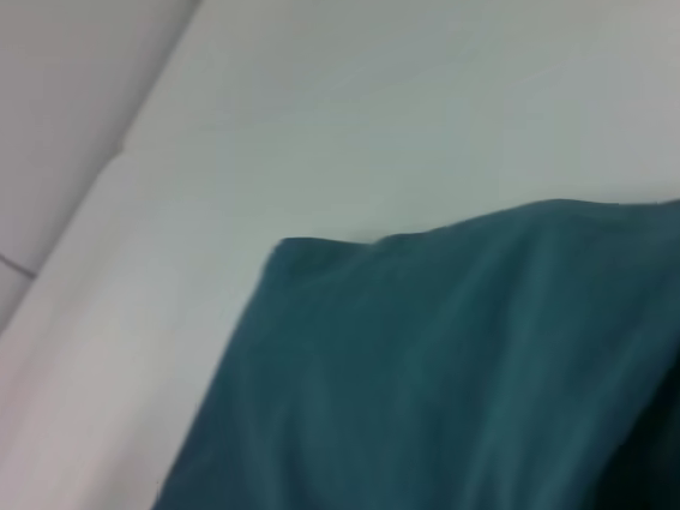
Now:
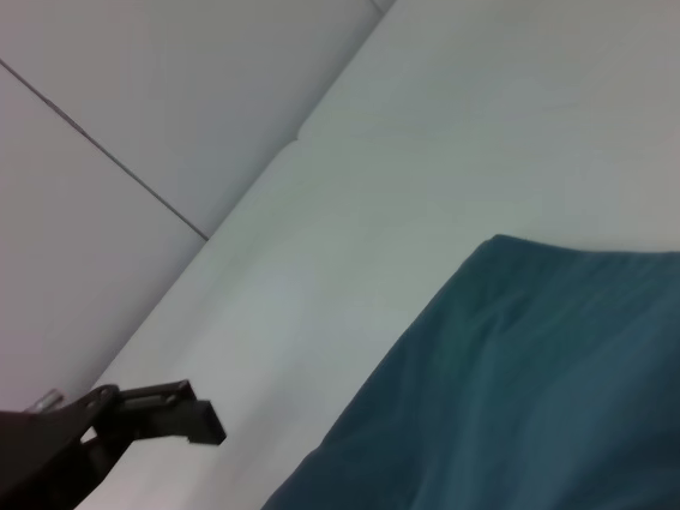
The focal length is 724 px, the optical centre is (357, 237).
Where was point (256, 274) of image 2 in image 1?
[91, 310]
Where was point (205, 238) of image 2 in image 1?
[32, 275]
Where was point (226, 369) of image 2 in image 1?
[66, 429]
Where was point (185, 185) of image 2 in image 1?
out of view
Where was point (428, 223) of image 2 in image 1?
[274, 222]
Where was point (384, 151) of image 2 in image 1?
[218, 148]
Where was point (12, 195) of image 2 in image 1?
out of view
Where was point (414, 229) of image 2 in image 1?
[259, 231]
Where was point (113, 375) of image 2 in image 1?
out of view
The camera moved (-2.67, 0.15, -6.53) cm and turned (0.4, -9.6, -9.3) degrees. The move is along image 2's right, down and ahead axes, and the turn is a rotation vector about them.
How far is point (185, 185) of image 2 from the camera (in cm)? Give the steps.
Same point in image 1: out of view, so can't triangulate
Estimated depth ≈ 85.6 cm
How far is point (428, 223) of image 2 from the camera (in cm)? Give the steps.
Same point in image 1: (274, 222)
Lens distortion: small
With the camera's turn undone = (274, 222) rotated by (-0.4, 9.6, 9.3) degrees = (398, 224)
Shift in x = 398 - 428 = -30 px
Pixels from centre = 398 - 357 = 41 px
Depth = (focal length · move right - pixels from centre · move ahead) / shift = (724 · (-2.67) - 41 · (-6.53)) / (-30) = (-1933.08 - (-267.73)) / (-30) = -1665.35 / (-30) = 55.5 cm
